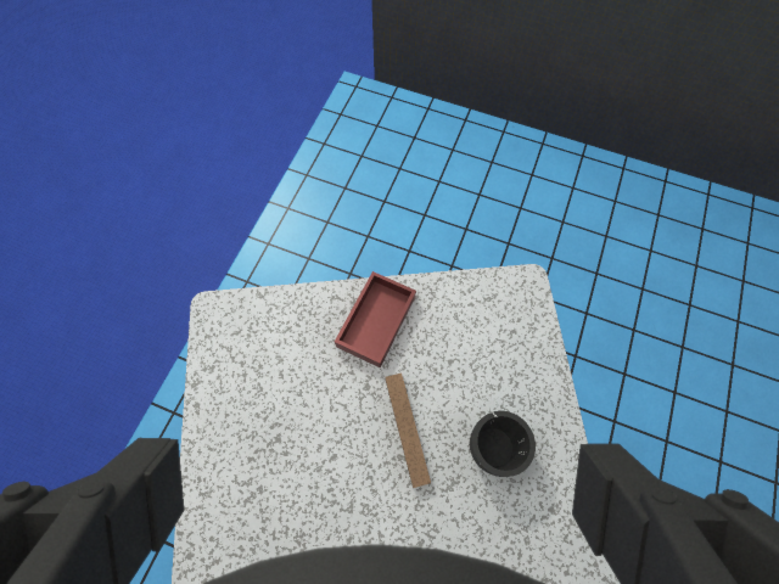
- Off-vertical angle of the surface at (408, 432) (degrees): 90
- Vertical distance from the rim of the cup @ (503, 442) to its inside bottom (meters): 0.039
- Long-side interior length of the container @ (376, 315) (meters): 0.075
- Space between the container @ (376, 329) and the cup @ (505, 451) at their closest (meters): 0.102
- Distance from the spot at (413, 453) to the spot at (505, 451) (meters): 0.085
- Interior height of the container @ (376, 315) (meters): 0.016
